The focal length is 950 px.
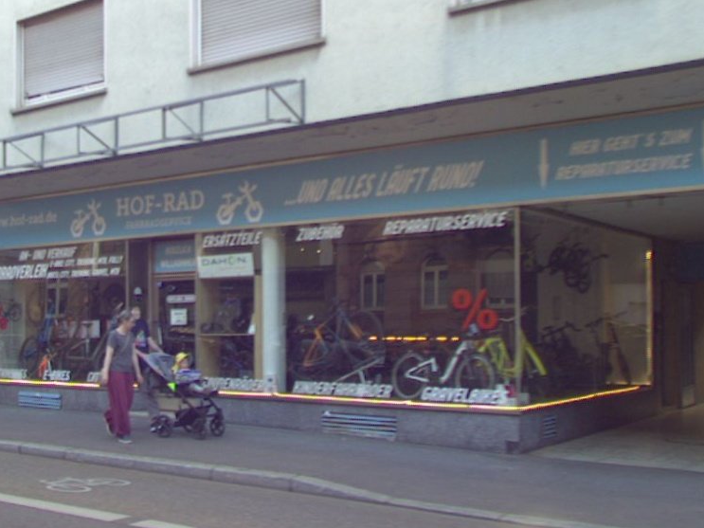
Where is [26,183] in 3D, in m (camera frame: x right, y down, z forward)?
(-5.14, -1.26, 14.38)

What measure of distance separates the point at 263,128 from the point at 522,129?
349 centimetres

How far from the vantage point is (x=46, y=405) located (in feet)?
48.8

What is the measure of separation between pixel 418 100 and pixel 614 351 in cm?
624

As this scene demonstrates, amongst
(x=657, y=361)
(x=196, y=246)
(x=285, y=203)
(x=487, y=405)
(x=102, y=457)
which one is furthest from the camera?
(x=657, y=361)

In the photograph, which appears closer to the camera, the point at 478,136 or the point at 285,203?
the point at 478,136

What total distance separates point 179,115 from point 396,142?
11.6 ft

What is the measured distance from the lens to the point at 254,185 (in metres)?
13.0

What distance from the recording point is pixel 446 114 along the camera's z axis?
35.6ft

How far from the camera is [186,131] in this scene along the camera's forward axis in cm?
1362

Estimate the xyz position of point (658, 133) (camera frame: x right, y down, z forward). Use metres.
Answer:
(3.03, -1.28, 10.49)

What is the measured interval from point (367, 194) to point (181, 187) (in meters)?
3.08

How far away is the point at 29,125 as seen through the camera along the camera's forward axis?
606 inches

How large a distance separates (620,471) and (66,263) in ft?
29.0

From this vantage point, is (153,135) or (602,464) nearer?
(602,464)

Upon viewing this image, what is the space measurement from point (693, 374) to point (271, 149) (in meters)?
9.69

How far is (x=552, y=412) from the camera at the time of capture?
11866mm

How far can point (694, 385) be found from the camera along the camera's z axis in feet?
59.7

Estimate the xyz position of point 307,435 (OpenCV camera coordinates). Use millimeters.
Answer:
(-593, 2131, 12145)

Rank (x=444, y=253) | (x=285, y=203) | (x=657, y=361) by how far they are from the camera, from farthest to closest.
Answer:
(x=444, y=253), (x=657, y=361), (x=285, y=203)

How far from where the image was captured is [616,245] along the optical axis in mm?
17964

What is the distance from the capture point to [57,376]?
48.7 feet

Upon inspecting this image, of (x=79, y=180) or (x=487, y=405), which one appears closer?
(x=487, y=405)
